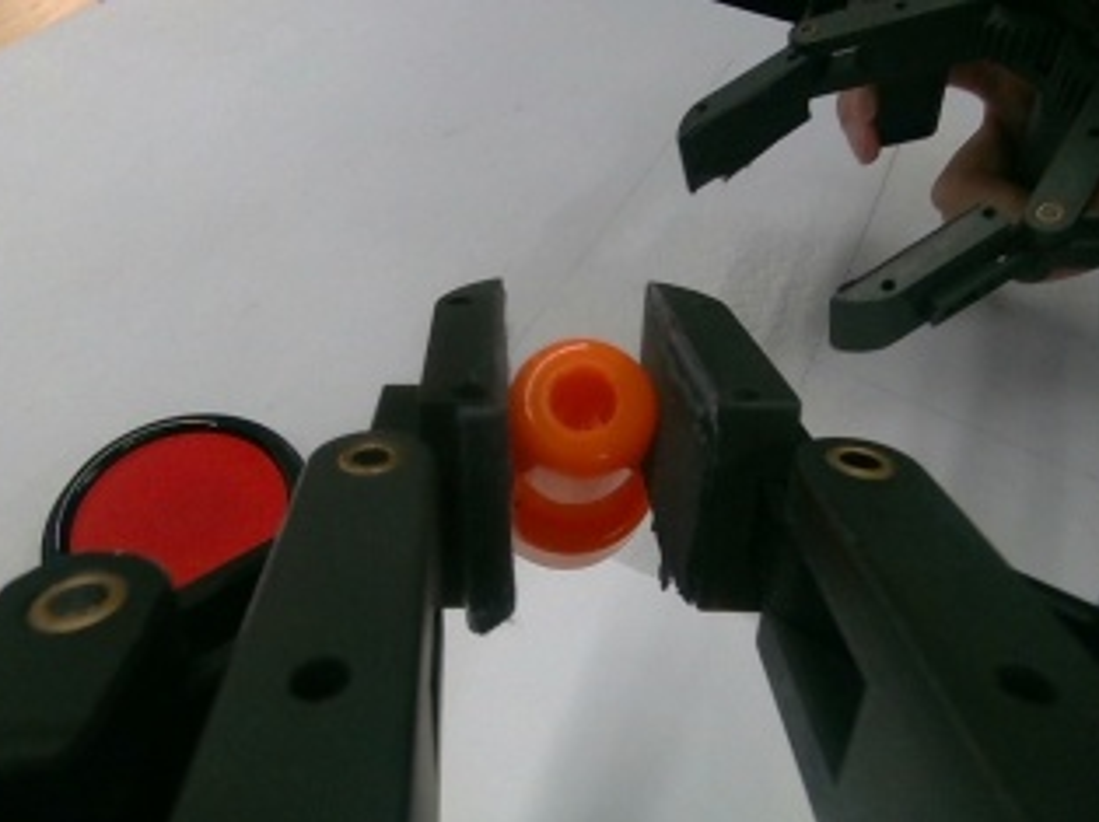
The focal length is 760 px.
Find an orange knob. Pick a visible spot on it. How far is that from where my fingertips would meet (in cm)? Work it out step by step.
Where the fingertips would meet: pixel (555, 387), depth ≈ 10.8 cm
Orange knob: pixel (579, 390), depth ≈ 10.3 cm
Forward = object depth - fingertip depth = 10.3 - 10.8 = -0.5 cm
Right of the fingertips ≈ 0.3 cm
Down from the fingertips ≈ 0.1 cm
Distance = √(forward² + right² + down²) = √((-0.5)² + 0.3² + 0.1²) = 0.6 cm
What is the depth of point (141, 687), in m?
0.05
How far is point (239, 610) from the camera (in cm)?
7.4
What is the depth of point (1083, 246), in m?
0.17
